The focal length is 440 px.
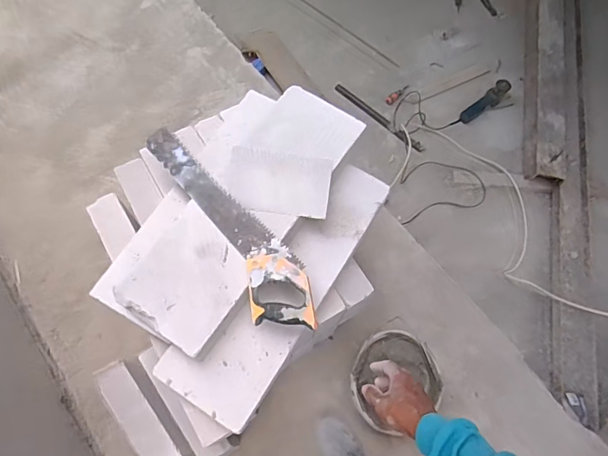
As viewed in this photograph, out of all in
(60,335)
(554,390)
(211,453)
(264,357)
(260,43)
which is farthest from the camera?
(260,43)

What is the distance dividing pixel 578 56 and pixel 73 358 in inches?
85.88

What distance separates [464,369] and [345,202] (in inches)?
26.36

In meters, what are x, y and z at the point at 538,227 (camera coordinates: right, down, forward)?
(0.883, -0.001, 1.676)

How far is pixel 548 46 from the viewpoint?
5.928ft

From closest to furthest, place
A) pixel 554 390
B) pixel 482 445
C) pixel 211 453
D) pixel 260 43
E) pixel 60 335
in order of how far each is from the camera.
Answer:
pixel 482 445 → pixel 211 453 → pixel 60 335 → pixel 554 390 → pixel 260 43

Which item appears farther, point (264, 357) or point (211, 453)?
point (211, 453)

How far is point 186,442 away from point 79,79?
126.1cm

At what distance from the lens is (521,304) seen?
1596 millimetres

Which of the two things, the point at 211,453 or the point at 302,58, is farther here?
the point at 302,58

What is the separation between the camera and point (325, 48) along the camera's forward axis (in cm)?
196.0

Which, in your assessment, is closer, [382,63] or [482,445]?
[482,445]

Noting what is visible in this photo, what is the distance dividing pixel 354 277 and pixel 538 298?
936 millimetres

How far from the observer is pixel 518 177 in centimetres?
175.2

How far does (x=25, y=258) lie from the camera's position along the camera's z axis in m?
1.321

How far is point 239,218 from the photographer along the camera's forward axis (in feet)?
2.756

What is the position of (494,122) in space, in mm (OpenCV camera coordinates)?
(783, -434, 1829)

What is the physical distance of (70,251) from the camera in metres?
1.342

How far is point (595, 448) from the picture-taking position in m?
1.156

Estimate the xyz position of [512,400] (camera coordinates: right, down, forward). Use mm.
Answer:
(562, 464, 1196)

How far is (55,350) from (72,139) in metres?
0.677

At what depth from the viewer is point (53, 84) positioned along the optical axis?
5.094 ft

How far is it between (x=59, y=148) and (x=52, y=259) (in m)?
0.379
